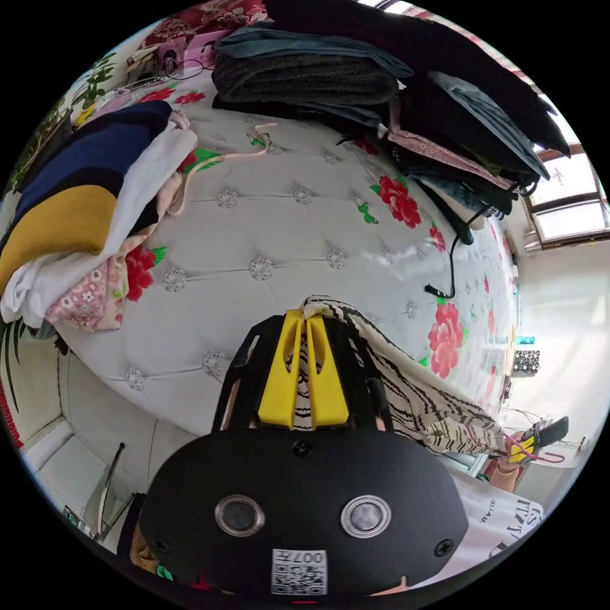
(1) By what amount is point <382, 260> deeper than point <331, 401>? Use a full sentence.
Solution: The difference in camera distance, point <382, 260> minus point <331, 401>, is 0.261 metres.
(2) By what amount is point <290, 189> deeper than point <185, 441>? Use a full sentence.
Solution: The difference in camera distance, point <290, 189> minus point <185, 441>, is 0.082 metres.
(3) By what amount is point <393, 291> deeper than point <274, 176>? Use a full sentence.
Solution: The difference in camera distance, point <393, 291> minus point <274, 176>, is 0.071 metres.
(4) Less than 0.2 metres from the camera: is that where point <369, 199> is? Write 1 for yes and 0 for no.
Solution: 0
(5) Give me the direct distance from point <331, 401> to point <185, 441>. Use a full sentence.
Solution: Point <331, 401> and point <185, 441> sit about 0.280 metres from each other.
